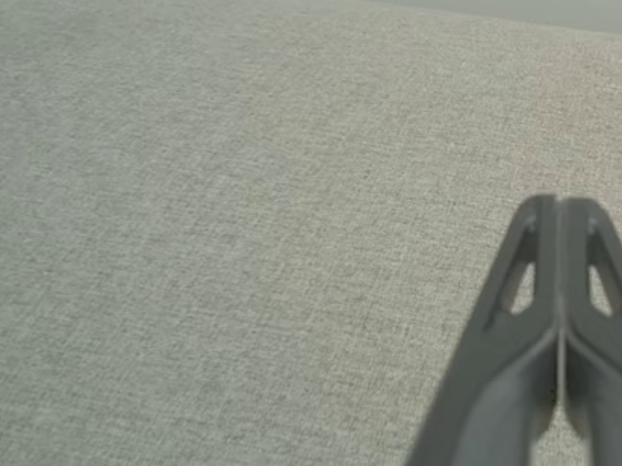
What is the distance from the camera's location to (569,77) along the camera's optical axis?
1.220 ft

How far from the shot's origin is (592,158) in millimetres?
314

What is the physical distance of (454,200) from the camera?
0.305 m

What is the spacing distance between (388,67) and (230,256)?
14.7cm

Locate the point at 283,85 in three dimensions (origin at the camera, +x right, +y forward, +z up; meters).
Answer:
(-0.013, 0.383, 0.073)

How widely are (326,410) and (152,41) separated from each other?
0.846ft

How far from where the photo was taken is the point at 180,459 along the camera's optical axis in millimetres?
247

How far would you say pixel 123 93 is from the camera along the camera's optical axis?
0.392 meters

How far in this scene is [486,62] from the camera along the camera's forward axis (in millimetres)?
387

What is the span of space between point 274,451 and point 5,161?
19.3 cm

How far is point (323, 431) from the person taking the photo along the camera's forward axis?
24.3 centimetres

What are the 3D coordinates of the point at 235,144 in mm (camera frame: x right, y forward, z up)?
(-32, 349, 39)

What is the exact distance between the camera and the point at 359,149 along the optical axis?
0.337 meters

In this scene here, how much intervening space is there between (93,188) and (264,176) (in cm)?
6.8

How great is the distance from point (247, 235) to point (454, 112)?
0.378 ft

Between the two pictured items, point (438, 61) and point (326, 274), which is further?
point (438, 61)

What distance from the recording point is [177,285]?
0.963ft

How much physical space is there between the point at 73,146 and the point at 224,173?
0.073 m

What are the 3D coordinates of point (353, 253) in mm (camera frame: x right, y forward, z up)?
(17, 292, -8)

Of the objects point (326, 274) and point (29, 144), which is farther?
point (29, 144)
